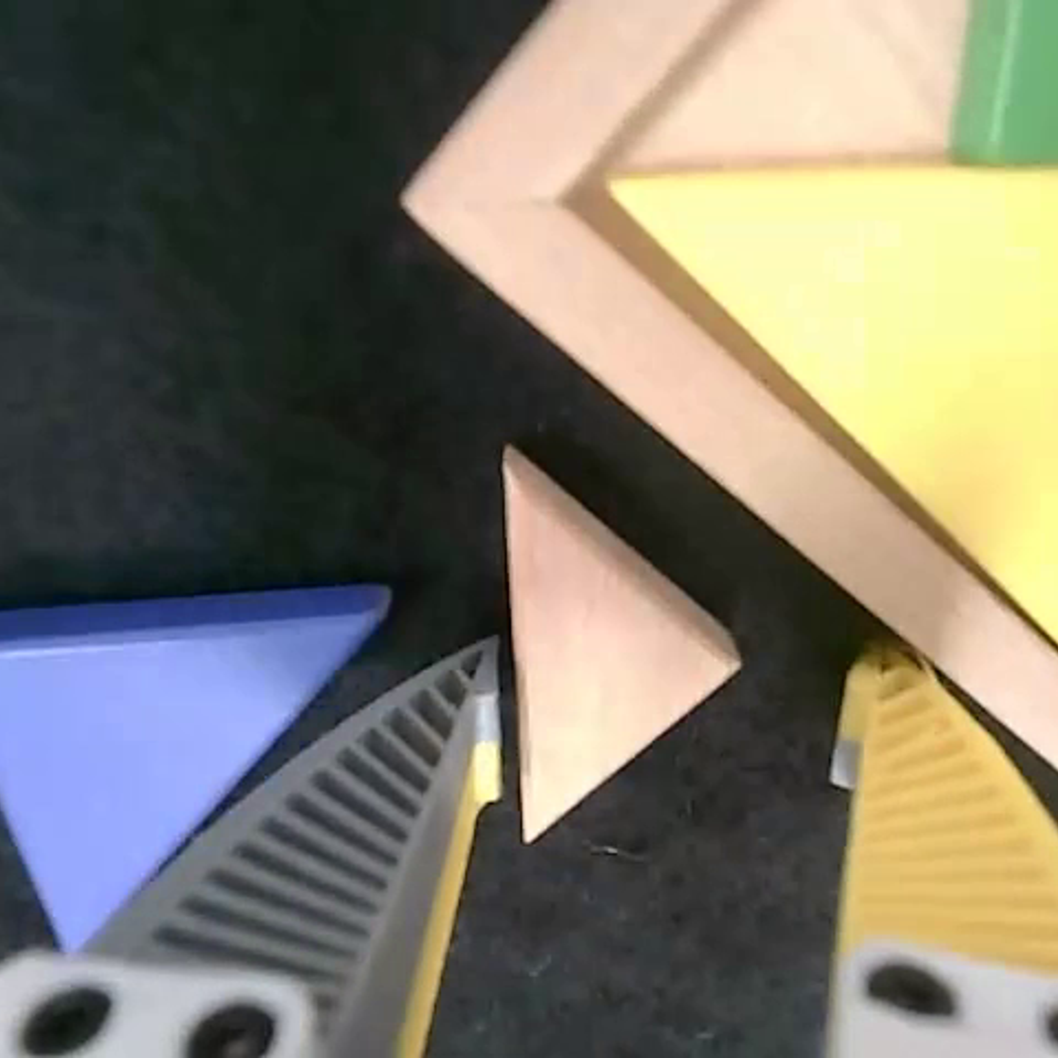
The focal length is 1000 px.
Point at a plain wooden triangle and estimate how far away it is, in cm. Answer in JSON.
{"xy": [596, 651], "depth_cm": 10.4}
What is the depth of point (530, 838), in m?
0.12
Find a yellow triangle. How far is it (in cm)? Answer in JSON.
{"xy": [999, 375], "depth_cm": 9.7}
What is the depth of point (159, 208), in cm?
9.0
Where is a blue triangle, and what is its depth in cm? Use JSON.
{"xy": [131, 715], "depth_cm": 10.6}
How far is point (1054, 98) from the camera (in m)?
0.09
